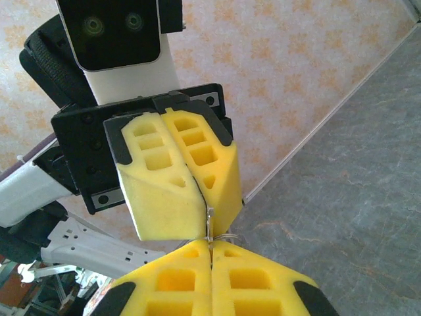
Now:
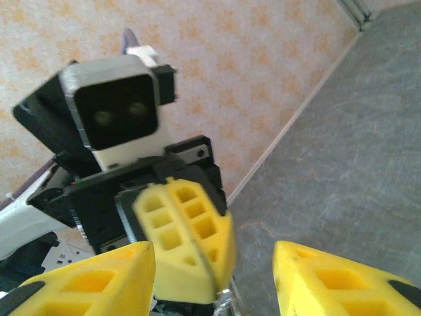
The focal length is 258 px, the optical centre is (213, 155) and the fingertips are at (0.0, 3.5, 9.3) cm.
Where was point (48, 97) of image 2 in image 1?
[50, 36]
